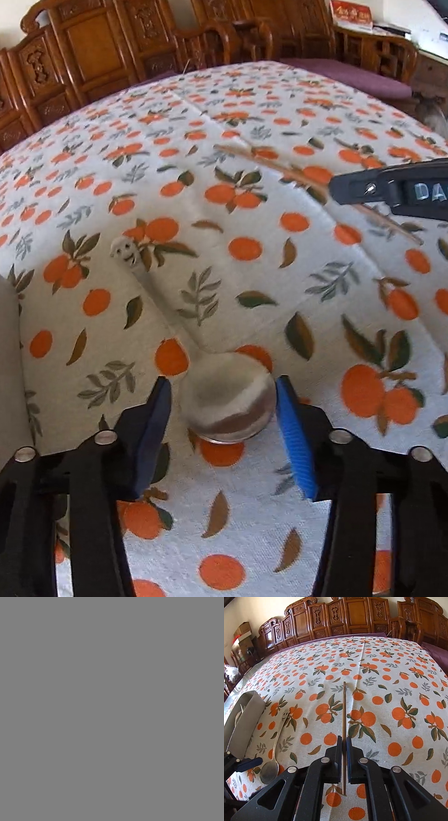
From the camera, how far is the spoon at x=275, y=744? 0.170 m
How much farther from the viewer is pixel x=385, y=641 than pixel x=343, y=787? 0.290 m
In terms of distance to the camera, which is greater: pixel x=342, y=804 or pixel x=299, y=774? pixel x=342, y=804
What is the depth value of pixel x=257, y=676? 0.473 m
